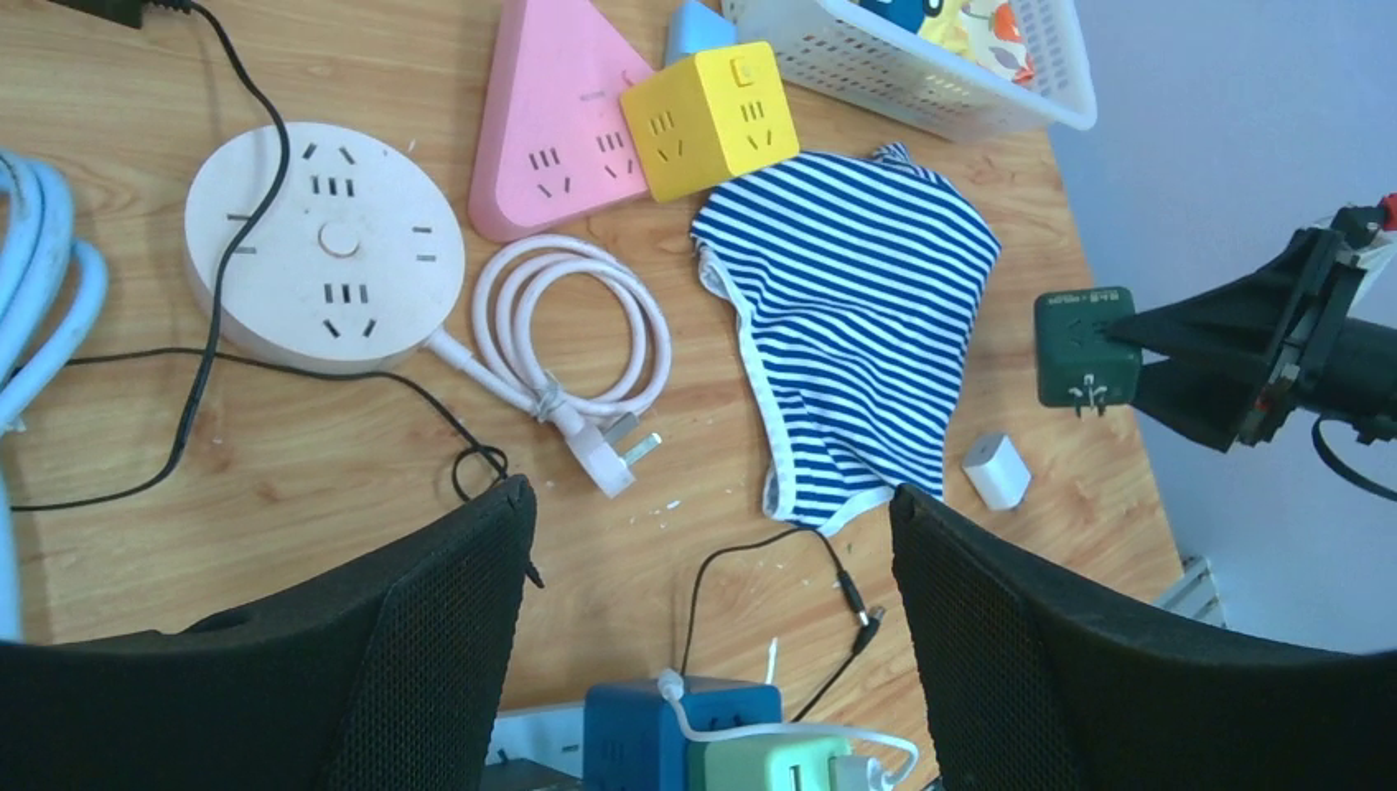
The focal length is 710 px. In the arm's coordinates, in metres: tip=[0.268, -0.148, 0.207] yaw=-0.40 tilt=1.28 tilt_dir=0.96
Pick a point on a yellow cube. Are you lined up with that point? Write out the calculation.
Yellow cube: pixel (710, 122)
Spot straight below the gripper: (444, 569)
Offset right in the picture ≈ 0.067 m
Offset up in the picture ≈ 0.204 m
Picture right, in the arm's axes = (cos(yaw), sin(yaw)) = (cos(-0.40), sin(-0.40)) = (0.921, -0.389)
Picture up, in the arm's axes = (-sin(yaw), cos(yaw)) = (0.389, 0.921)
Move = offset right × picture right + offset up × picture up = 0.067 × (0.921, -0.389) + 0.204 × (0.389, 0.921) = (0.141, 0.162) m
New position = tip + move = (0.268, -0.148) + (0.141, 0.162) = (0.409, 0.014) m
Distance to move = √(0.141² + 0.162²) = 0.215 m
Lined up (within 0.02 m)? 0.215 ≥ 0.02, so no
